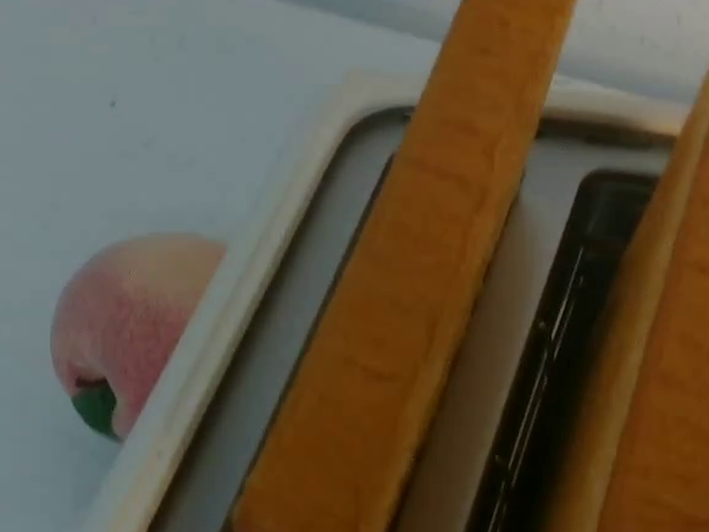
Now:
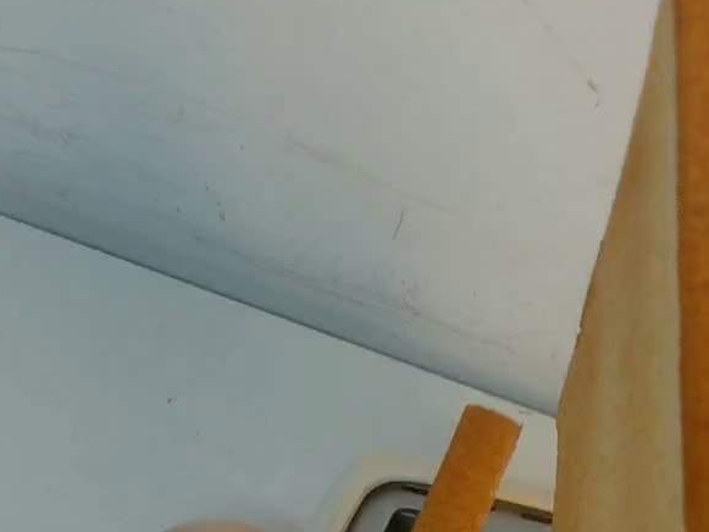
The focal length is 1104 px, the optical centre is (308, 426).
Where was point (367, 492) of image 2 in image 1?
[347, 130]
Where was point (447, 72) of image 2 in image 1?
out of view
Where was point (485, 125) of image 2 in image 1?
out of view
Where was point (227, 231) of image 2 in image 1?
out of view
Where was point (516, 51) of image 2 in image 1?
out of view
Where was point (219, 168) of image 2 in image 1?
out of view
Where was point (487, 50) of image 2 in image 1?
out of view
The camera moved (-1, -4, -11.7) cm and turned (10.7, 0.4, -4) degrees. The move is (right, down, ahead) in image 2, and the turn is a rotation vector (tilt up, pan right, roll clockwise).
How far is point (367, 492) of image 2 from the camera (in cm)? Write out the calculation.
Same point in image 1: (347, 130)
Lens distortion: small
Without the rotation = (347, 130) rotated by (-10.7, -0.4, 4) degrees = (351, 346)
Parallax in y = 346 - 492 = -146 px
Pixels from centre = 346 - 426 = -80 px
Depth = (focal length * move down - pixels from centre * move ahead) / parallax = (1104 * (-4) - (-80) * (-11.7)) / (-146) = (-4416 - 936) / (-146) = -5352 / (-146) = 36.7 cm
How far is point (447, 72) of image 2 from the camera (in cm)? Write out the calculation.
Same point in image 1: out of view, so can't triangulate
Depth ≈ 52.6 cm
